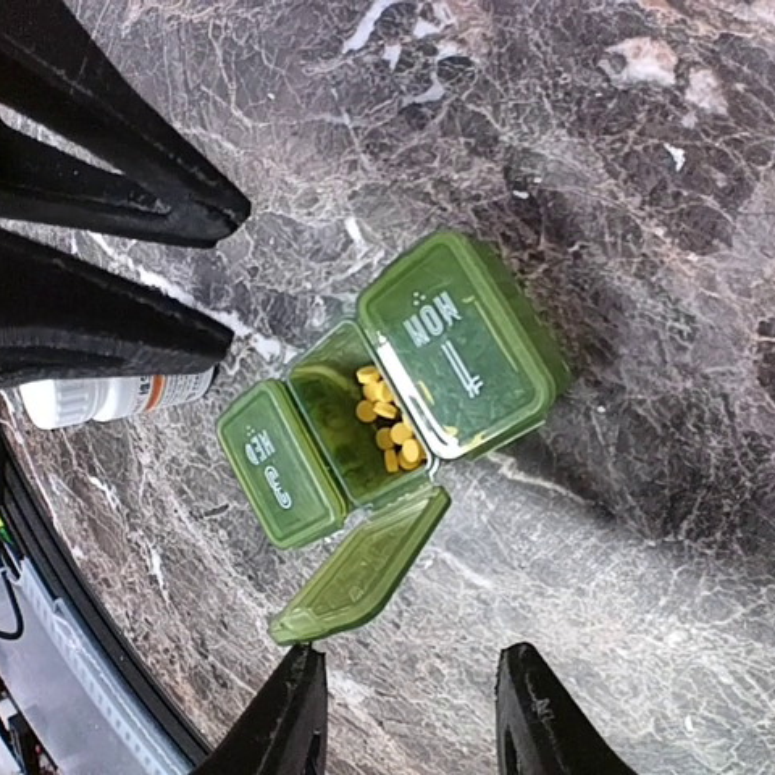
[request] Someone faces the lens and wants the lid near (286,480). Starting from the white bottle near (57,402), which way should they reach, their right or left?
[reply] left
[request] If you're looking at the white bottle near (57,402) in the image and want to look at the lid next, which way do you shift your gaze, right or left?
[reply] right
